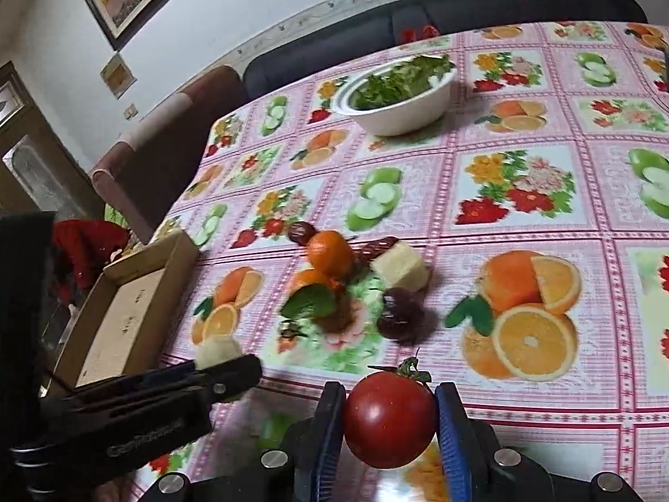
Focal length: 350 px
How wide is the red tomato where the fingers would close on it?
3.0 cm wide.
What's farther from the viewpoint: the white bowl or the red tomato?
The white bowl.
